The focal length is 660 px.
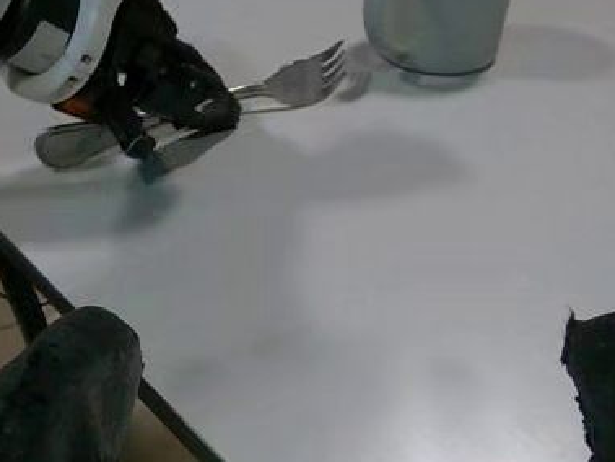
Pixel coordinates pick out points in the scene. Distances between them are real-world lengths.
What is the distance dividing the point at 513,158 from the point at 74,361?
0.292 m

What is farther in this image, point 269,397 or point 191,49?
point 191,49

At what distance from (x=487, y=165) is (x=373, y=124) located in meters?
0.067

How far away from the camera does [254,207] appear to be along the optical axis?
31.0 cm

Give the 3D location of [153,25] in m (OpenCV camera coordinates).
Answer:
(-0.072, -0.095, 0.317)

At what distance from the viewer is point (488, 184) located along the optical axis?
318mm

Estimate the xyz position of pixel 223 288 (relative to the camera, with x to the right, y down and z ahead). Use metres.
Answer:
(-0.035, 0.024, 0.269)

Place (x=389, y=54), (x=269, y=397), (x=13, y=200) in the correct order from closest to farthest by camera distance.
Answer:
(x=269, y=397)
(x=13, y=200)
(x=389, y=54)

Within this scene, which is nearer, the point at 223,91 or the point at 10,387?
the point at 10,387

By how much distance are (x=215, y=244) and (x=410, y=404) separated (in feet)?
0.375

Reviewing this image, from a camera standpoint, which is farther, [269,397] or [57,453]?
[269,397]

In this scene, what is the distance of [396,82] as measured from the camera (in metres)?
0.400

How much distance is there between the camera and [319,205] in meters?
0.309

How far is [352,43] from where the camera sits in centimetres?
44.1

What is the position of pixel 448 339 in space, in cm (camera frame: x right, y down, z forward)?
(5.3, 4.1, 24.6)

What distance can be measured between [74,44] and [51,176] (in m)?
0.079

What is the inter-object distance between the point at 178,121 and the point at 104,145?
0.132ft

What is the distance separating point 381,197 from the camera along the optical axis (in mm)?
312

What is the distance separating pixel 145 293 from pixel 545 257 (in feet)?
0.551

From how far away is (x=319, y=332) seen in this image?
25.0 centimetres

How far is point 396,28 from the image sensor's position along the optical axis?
38.7 centimetres

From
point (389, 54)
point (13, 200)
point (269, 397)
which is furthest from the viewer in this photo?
point (389, 54)

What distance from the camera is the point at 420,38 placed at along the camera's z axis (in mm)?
394
